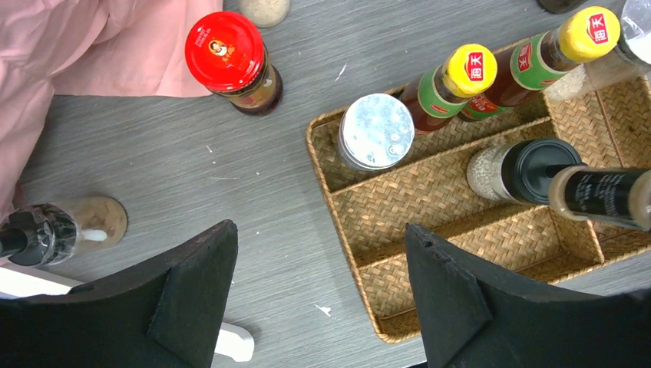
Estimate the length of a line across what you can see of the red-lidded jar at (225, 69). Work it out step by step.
Actual span ≈ 6.1 cm
Edges: (199, 82), (266, 50)
Span in the image = sqrt((266 - 199)^2 + (82 - 50)^2) = 74 px
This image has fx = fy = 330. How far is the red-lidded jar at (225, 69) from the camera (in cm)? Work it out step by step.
Distance = focal length * actual span / span in the image = 330 * 6.1 / 74 = 27.2 cm
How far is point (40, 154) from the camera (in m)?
0.414
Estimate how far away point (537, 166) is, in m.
0.292
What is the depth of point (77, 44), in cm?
31.6
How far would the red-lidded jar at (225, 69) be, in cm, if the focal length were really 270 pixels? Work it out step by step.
Distance = focal length * actual span / span in the image = 270 * 6.1 / 74 = 22.3 cm
